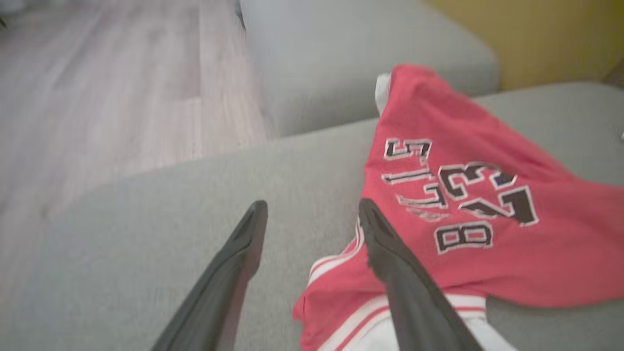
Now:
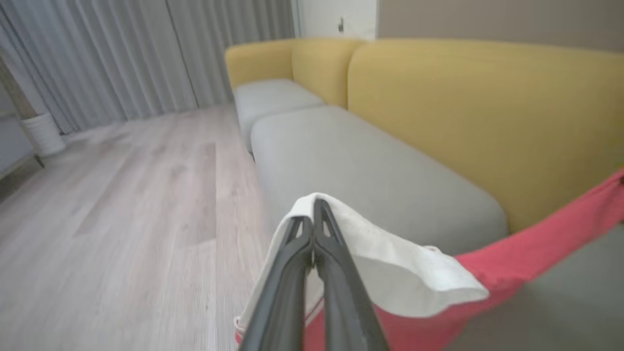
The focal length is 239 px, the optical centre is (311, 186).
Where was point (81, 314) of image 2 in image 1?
[69, 153]
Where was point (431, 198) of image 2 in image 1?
[428, 38]
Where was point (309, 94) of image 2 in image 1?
out of view
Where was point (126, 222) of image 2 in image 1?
[105, 79]
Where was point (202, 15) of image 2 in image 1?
out of view
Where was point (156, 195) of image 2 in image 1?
[135, 55]
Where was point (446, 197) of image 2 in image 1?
[444, 40]
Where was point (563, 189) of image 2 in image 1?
[563, 38]
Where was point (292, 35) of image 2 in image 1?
out of view
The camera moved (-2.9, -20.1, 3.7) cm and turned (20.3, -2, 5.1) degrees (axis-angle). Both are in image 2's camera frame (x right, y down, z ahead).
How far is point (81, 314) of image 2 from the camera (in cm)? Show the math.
In image 1: (69, 153)
Lens distortion: too large to triangulate
Estimated depth ≈ 80.3 cm
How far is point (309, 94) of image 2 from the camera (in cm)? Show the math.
In image 1: out of view, so can't triangulate
Estimated depth ≈ 171.1 cm
